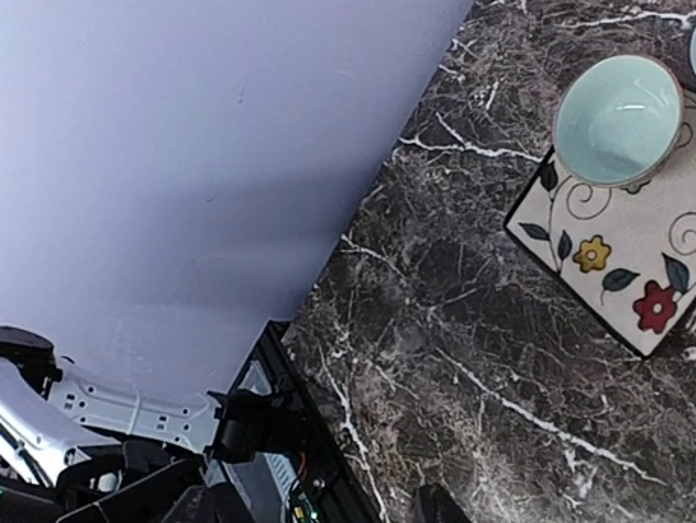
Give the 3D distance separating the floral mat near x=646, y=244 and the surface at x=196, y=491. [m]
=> 0.404
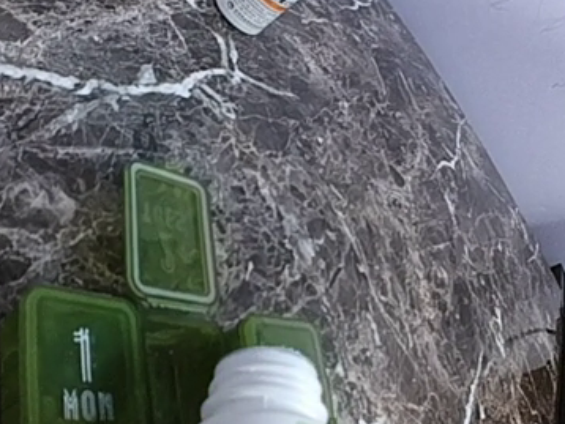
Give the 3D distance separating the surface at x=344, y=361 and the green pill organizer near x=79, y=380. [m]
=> 0.131
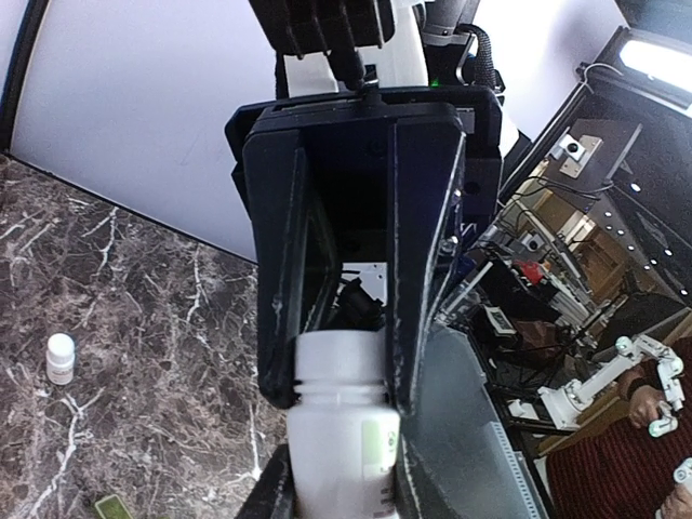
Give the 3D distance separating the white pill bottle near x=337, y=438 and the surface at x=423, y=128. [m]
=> 0.085
